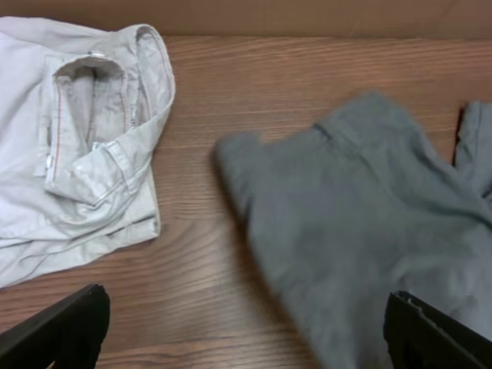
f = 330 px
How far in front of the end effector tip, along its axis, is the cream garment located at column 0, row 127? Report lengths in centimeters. 25.4 cm more.
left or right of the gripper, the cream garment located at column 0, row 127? Confirmed: left.
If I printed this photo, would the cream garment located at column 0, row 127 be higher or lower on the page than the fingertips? The cream garment located at column 0, row 127 is higher in the photo.
